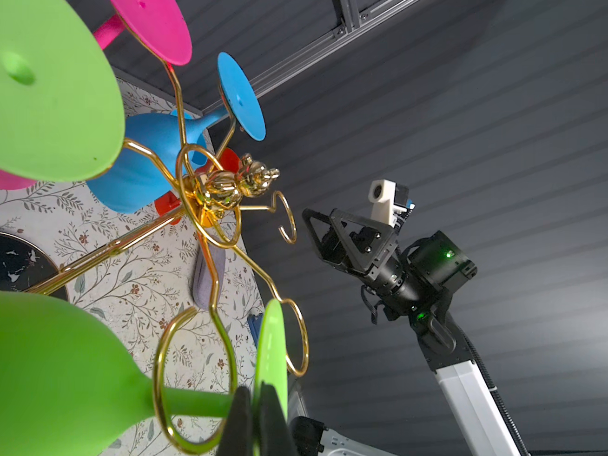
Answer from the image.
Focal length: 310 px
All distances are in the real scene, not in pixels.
Estimate the distance that separates the spot at x=103, y=128 and the spot at x=95, y=174. Tell me briefly.
=> Close to 2.1cm.
Need the closer of the spot at x=254, y=66 and the spot at x=103, y=128 to the camera. Tell me briefly.
=> Closer: the spot at x=103, y=128
Estimate the real-world distance between the spot at x=550, y=220 and the spot at x=503, y=78. Answer in a sentence.
=> I get 29.6cm.
